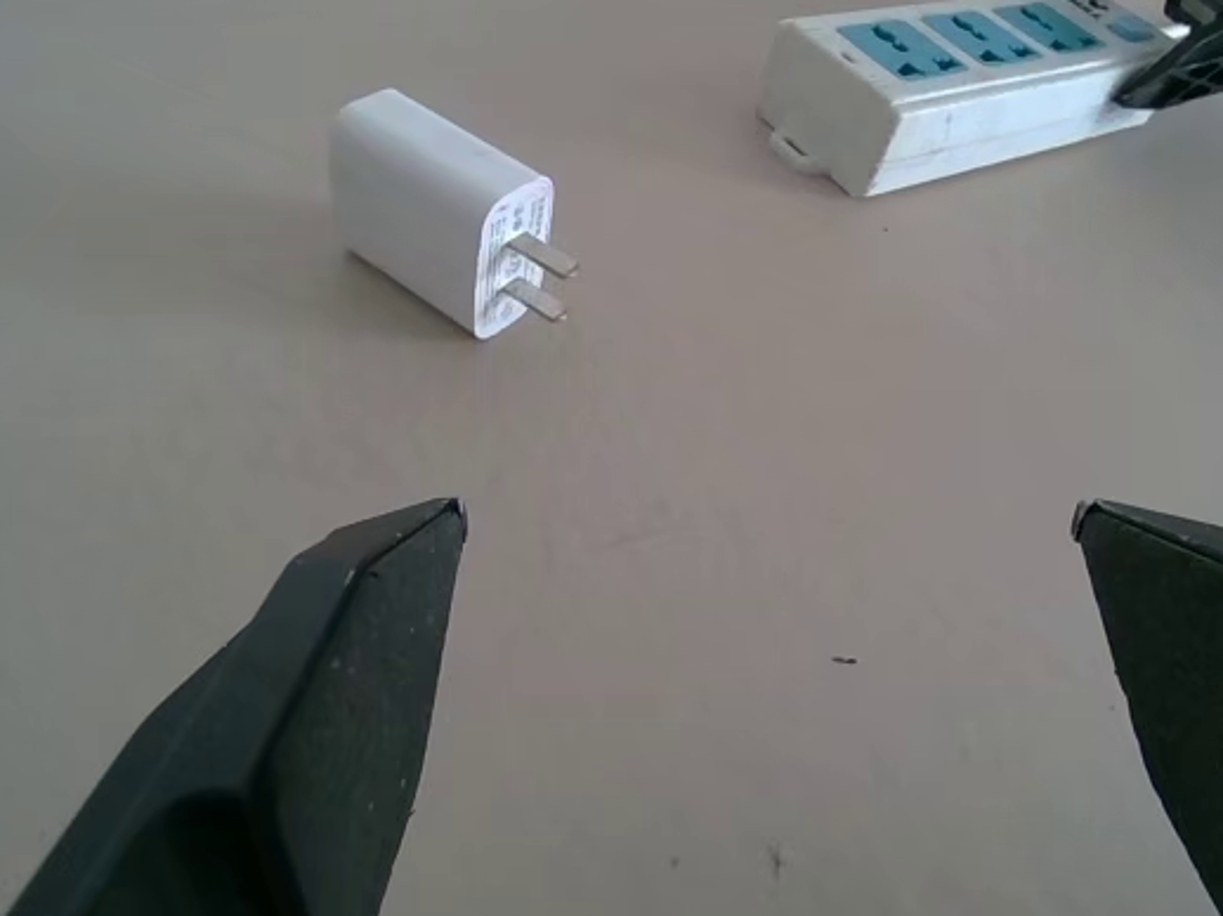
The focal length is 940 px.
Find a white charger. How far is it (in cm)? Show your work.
Position in the image: (437, 211)
Endpoints: (332, 153), (544, 276)
Size in the image = sqrt((544 - 332)^2 + (276 - 153)^2) = 245 px
True size: about 5.4 cm
Depth = focal length * true size / size in the image = 940 * 5.4 / 245 = 20.7 cm
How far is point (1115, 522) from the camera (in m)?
0.10
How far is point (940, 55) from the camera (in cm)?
30.0
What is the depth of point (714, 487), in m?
0.22
